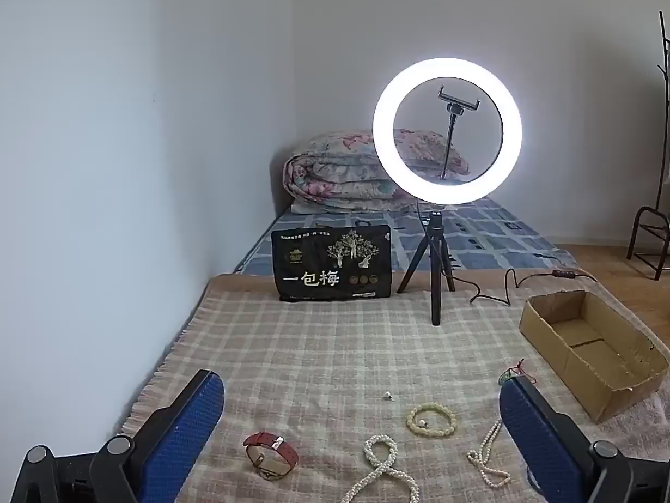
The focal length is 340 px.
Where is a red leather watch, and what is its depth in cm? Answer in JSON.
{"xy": [270, 453], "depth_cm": 31.4}
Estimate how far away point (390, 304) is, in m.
0.659
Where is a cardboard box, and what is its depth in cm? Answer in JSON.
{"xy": [595, 353], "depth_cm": 46.6}
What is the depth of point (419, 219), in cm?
123.1
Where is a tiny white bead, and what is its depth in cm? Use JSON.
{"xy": [387, 396], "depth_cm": 43.5}
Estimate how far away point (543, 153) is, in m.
1.624
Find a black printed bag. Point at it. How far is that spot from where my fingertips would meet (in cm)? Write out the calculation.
Where the fingertips would meet: at (358, 367), depth: about 13.1 cm
Black printed bag: at (330, 264), depth: about 65.2 cm
Forward = object depth - fingertip depth = 65.2 - 13.1 = 52.1 cm
Right of the fingertips: about -5.4 cm
Down from the fingertips: about -6.6 cm
Straight-line distance = sqrt(forward^2 + right^2 + down^2) = sqrt(52.1^2 + (-5.4)^2 + (-6.6)^2) = 52.8 cm
